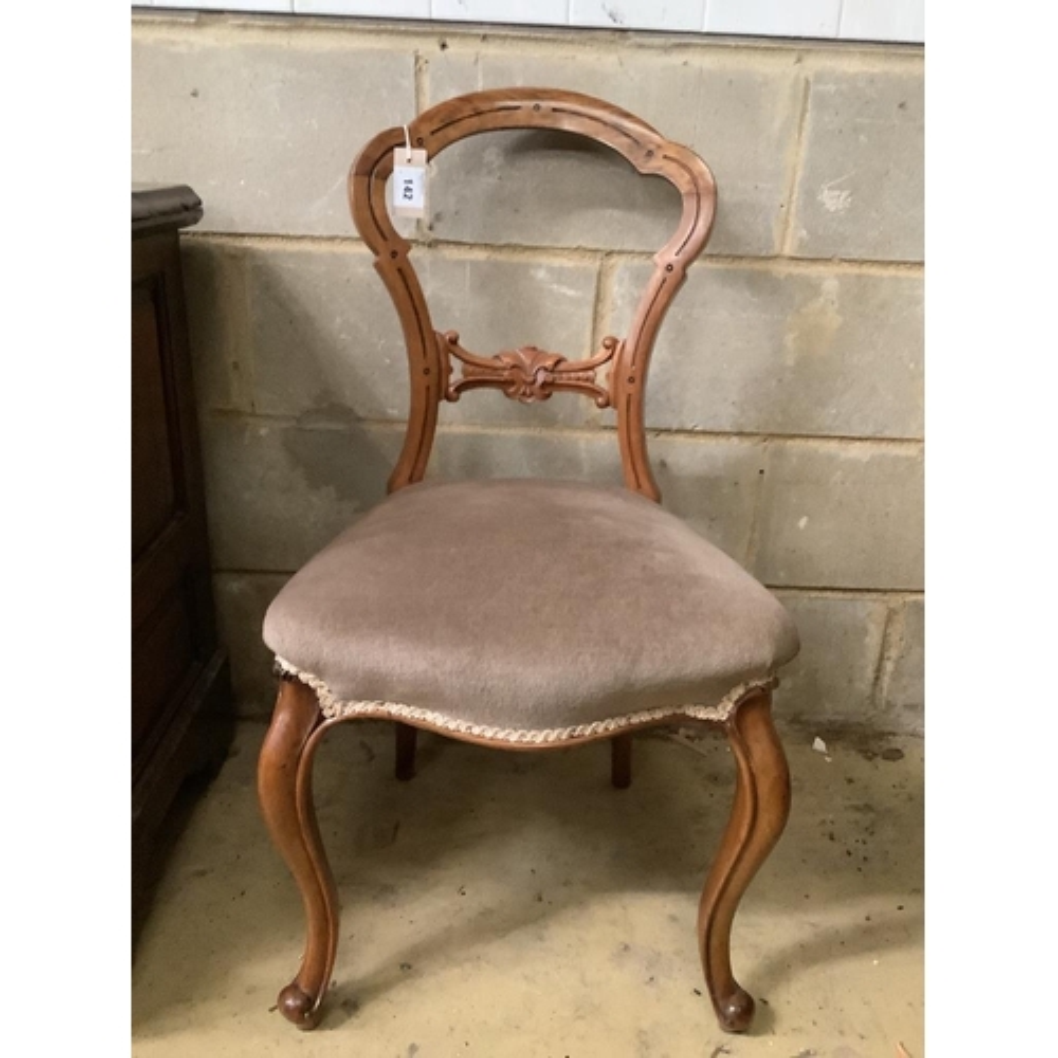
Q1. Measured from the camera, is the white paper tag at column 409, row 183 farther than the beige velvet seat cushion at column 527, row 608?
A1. Yes.

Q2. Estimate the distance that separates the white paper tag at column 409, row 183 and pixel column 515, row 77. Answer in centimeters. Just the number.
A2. 18.3

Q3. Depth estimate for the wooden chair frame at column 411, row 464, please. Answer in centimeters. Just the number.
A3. 152.4

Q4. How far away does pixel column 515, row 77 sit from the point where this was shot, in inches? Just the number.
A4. 60.9

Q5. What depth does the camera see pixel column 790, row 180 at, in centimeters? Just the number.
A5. 159.1

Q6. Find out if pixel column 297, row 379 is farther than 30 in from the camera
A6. Yes.

